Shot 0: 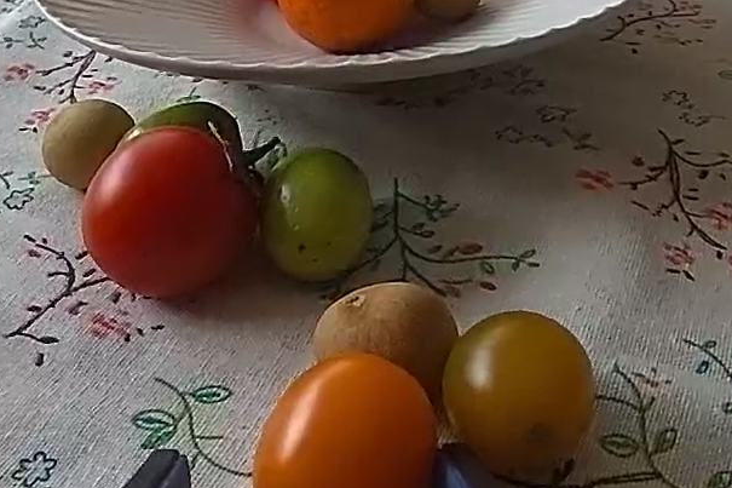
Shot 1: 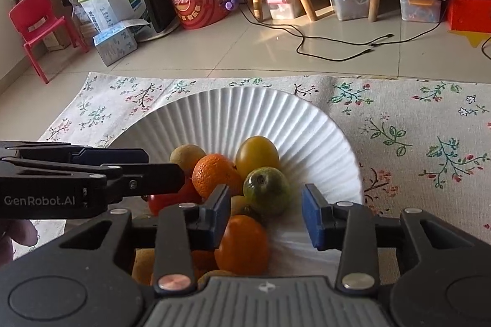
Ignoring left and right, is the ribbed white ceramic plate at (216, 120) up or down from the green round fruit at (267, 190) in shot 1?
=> Up
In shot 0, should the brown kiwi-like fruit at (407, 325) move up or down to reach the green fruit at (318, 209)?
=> Up
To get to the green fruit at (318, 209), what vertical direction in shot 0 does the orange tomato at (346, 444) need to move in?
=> Up
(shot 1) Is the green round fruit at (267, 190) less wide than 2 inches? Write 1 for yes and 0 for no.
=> 1
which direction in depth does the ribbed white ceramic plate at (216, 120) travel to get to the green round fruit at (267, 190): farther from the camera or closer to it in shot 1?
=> Closer
